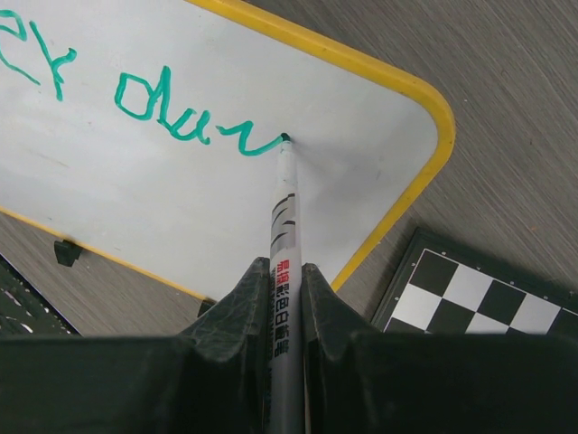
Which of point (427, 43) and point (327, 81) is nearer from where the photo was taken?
point (327, 81)

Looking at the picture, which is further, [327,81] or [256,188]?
[256,188]

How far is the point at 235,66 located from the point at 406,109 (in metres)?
0.067

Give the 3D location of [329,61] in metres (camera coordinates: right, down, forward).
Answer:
(0.014, -0.054, 0.136)

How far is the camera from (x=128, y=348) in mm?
34

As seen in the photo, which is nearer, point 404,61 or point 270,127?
point 270,127

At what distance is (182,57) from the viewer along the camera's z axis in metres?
0.157

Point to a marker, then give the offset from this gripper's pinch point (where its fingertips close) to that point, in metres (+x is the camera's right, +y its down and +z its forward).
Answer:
(284,217), offset (-0.001, -0.020, -0.015)

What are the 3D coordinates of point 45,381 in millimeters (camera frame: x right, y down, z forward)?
(-20, 13, 32)

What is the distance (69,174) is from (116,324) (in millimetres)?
195

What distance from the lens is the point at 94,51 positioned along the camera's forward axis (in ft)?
0.563

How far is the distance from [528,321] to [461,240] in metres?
0.097

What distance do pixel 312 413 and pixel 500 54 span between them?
379 millimetres

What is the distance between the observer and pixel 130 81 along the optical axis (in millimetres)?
178

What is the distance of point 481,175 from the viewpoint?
1.199ft

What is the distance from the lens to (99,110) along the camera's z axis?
202 millimetres

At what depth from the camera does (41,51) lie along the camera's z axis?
18.2 centimetres

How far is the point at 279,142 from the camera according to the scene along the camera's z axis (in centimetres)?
17.5
